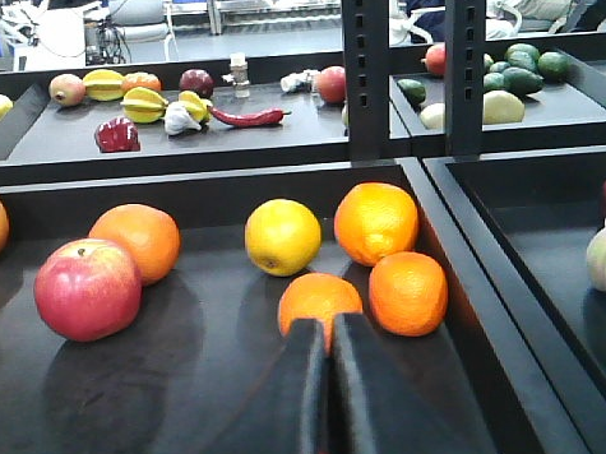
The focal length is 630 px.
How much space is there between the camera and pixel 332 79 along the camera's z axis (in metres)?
1.313

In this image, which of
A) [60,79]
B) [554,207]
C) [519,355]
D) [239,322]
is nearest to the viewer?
[519,355]

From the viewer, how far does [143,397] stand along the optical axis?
0.537 metres

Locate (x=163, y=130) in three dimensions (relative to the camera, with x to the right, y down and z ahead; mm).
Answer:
(-275, -191, 1256)

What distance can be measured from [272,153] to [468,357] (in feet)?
1.582

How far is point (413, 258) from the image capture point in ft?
1.881

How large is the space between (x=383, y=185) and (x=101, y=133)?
0.585 meters

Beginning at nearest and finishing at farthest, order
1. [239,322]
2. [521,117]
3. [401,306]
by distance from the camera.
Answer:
[401,306] < [239,322] < [521,117]

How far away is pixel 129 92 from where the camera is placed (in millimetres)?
1314

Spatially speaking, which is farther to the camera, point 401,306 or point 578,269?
point 578,269

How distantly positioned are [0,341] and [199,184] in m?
0.294

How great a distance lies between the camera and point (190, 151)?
0.916m

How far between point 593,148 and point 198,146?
2.180 ft

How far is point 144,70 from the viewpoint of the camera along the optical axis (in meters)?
1.541

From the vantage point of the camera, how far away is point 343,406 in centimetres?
9.7

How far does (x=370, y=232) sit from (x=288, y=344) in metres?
0.563

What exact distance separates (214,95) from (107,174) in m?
0.625

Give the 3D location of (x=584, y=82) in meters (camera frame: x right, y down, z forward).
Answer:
(0.589, -0.303, 1.293)

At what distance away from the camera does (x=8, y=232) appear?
0.788 meters

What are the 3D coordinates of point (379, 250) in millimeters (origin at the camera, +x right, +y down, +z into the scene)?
(81, 25, 662)

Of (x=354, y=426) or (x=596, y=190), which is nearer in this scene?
(x=354, y=426)

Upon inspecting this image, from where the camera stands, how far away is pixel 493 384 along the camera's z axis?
452mm

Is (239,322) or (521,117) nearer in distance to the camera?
(239,322)
